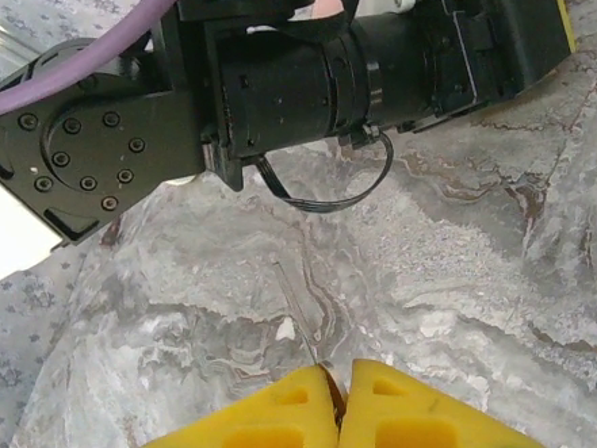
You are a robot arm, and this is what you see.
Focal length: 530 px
The spot at (436, 195) closer than the spot at (307, 121)? Answer yes or no.
=> No
Give an estimate of the distance between the spot at (520, 274) and the spot at (531, 432). I need it in cm.
=> Measured point to point, the spot at (520, 274) and the spot at (531, 432) are 7.7cm apart.
Can you tell how far the spot at (531, 432) is from the camera (cm)?
=> The z-distance from the camera to the spot at (531, 432) is 23.5cm.
